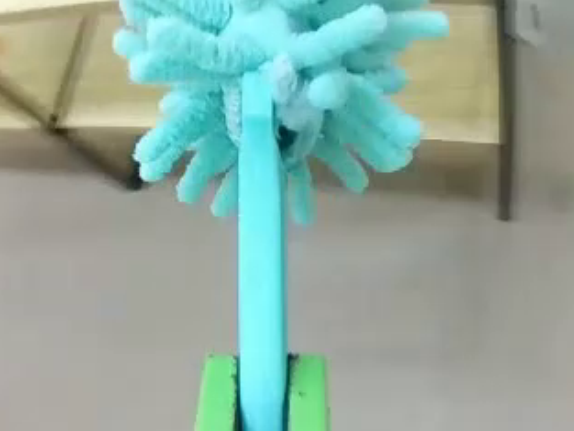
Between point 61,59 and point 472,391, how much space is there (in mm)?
506

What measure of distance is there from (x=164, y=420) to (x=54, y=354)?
0.522 ft

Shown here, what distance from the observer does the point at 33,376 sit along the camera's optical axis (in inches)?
27.57

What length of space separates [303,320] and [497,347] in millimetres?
188

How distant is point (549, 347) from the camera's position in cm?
56.2

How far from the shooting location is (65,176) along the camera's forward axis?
77.7 cm

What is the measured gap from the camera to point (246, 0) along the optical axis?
15.8 centimetres

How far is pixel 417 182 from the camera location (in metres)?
0.650

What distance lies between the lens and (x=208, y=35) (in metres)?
0.160

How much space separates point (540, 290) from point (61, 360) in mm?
509

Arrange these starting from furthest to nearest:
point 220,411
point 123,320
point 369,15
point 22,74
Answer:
point 123,320 > point 22,74 > point 369,15 > point 220,411

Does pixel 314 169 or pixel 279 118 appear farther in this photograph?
pixel 314 169

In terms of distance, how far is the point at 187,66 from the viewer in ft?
0.531

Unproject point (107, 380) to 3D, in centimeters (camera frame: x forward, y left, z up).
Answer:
(67.4, 19.1, -17.6)

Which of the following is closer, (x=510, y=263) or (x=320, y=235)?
(x=510, y=263)

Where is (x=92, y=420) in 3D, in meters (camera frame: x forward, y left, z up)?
(0.663, 0.206, -0.219)

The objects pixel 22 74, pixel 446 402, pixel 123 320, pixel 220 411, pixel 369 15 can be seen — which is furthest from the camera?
pixel 123 320

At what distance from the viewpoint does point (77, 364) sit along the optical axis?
68.9 cm

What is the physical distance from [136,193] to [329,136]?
58.8cm

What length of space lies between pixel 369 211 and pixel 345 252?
0.047m

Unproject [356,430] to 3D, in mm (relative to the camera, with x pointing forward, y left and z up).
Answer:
(586, -66, -197)

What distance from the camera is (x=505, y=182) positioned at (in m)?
0.603

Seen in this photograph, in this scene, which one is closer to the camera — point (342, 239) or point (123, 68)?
point (123, 68)
